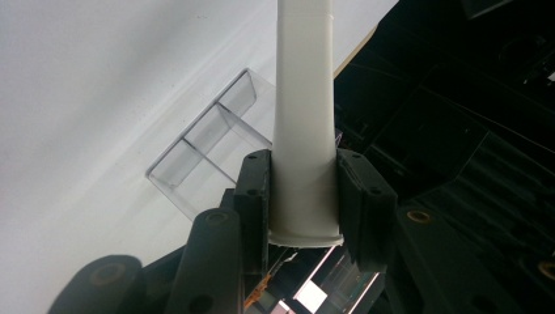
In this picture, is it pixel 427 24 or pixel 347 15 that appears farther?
pixel 427 24

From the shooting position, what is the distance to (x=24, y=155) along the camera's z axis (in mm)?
137

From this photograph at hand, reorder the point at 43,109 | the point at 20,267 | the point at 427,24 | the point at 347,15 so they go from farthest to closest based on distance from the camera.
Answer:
the point at 427,24 → the point at 347,15 → the point at 20,267 → the point at 43,109

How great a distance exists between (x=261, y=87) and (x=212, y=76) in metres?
0.067

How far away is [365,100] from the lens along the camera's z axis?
214.1 centimetres

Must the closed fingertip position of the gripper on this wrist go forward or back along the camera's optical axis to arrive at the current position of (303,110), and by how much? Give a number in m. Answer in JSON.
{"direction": "back", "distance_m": 0.029}

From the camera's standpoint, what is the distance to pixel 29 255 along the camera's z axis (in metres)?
0.180

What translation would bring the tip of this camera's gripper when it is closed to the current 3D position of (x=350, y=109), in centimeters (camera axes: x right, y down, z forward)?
(54.4, -36.3, 203.6)

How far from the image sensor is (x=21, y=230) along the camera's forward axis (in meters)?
0.164

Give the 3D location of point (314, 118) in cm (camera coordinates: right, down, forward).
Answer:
(1.1, -1.1, 8.3)

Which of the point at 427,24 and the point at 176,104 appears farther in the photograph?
the point at 427,24

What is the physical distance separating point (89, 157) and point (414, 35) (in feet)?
7.793

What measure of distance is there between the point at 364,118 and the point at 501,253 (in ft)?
4.951

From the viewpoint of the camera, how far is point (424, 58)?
2.056 metres

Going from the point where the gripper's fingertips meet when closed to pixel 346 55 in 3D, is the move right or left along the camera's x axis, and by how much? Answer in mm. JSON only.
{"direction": "right", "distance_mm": 105}

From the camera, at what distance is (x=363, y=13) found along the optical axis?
1.326ft

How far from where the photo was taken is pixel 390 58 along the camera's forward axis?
215.8 cm

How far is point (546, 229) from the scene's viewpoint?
6.836ft

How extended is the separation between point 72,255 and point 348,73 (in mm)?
2178

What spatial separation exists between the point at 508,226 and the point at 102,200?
2799mm

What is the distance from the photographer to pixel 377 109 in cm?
213.3

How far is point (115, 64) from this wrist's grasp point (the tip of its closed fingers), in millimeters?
112

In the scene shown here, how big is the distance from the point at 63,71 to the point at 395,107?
224.9cm

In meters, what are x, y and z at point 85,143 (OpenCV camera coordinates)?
(-0.109, -0.008, 0.161)

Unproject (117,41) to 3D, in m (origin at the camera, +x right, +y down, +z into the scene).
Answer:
(-0.079, -0.057, 0.139)

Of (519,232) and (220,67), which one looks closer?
(220,67)

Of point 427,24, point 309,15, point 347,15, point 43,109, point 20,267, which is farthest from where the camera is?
point 427,24
